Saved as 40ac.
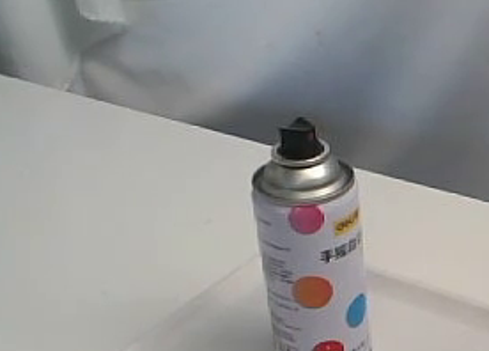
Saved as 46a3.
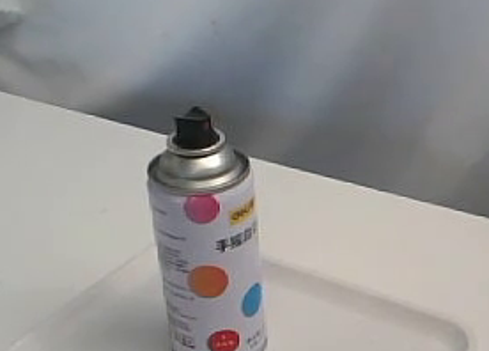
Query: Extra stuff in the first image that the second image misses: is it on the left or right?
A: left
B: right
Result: A
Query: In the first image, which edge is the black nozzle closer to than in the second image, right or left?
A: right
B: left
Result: A
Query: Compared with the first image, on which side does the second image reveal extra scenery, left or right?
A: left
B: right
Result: B
